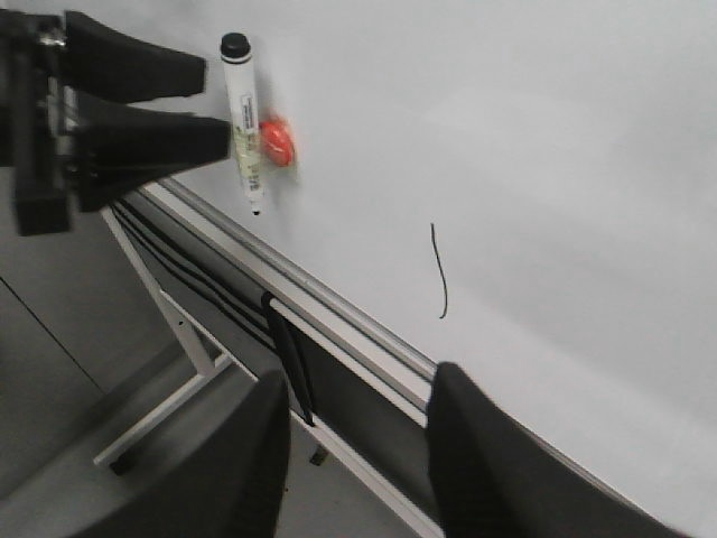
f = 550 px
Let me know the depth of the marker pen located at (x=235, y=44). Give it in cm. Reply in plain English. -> Maybe 26.8 cm.
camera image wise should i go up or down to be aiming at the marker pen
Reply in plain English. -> Should be up.
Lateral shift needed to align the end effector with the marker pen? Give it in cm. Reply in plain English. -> For the marker pen: 6.0 cm left.
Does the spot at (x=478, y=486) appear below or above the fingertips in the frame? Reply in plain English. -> The spot at (x=478, y=486) appears below the fingertips in the frame.
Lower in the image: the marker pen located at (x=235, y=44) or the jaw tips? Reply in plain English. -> In the image, the jaw tips appear lower than the marker pen located at (x=235, y=44).
